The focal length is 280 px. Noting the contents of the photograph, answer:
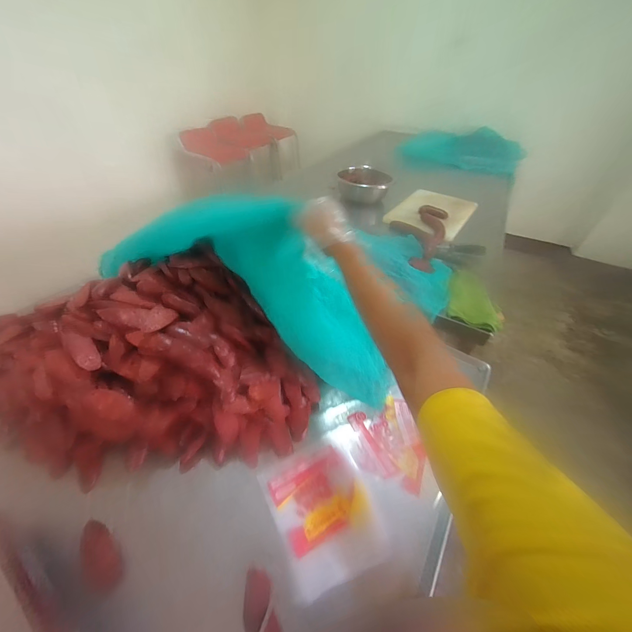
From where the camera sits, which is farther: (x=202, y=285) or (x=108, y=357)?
(x=202, y=285)

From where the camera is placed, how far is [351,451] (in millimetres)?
518

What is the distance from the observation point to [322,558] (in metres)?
0.41

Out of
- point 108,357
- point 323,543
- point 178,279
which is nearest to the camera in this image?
point 323,543

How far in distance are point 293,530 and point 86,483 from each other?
14.31 inches

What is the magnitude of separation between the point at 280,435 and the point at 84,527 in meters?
0.33

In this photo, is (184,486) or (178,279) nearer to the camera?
(184,486)

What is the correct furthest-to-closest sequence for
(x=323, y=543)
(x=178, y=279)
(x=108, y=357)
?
(x=178, y=279)
(x=108, y=357)
(x=323, y=543)

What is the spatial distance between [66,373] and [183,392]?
0.598 ft

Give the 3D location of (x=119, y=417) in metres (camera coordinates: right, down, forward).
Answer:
(-0.319, 0.164, 0.450)

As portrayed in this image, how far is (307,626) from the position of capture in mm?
360

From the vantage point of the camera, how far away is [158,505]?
0.46m

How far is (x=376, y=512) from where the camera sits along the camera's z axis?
452 mm

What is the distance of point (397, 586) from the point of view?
1.266 ft

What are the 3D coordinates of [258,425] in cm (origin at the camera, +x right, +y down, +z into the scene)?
(-10.6, 20.1, 51.2)

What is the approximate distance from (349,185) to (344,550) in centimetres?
135.0

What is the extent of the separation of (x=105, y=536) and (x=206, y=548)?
0.517 ft

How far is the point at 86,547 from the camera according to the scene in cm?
41.1

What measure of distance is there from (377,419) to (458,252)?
77.3 centimetres

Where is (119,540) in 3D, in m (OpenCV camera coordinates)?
(-0.300, 0.343, 0.424)

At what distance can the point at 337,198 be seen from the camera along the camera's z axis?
150.7cm

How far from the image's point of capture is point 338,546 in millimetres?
422

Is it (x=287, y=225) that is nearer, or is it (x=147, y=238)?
(x=287, y=225)
